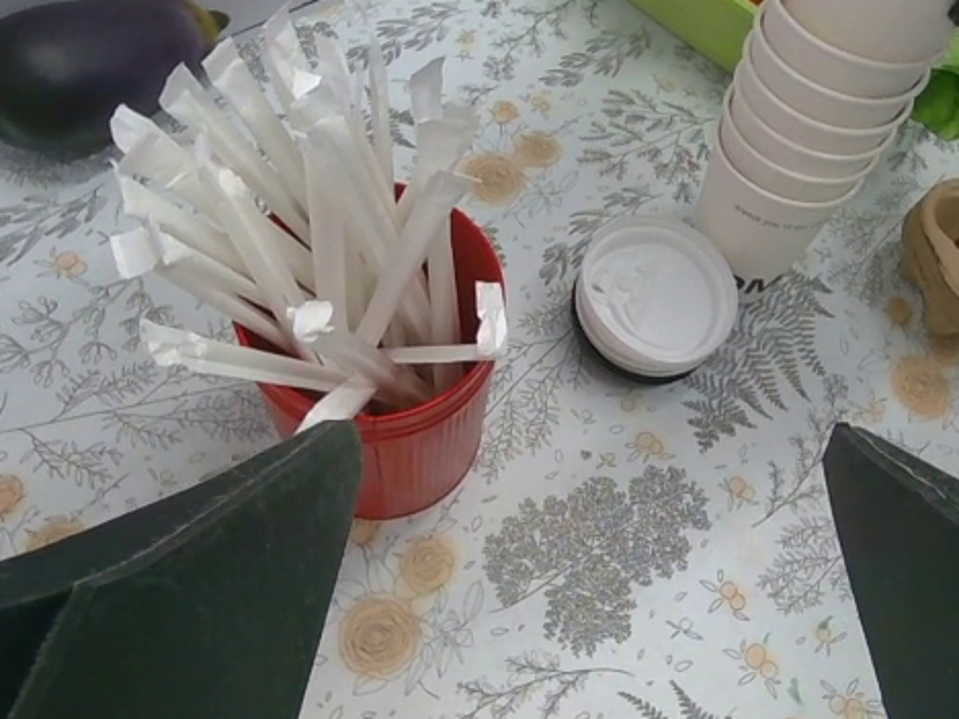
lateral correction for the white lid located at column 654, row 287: Right
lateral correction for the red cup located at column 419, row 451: Left
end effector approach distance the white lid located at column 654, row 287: 24.5 centimetres
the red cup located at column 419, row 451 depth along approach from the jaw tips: 9.8 centimetres
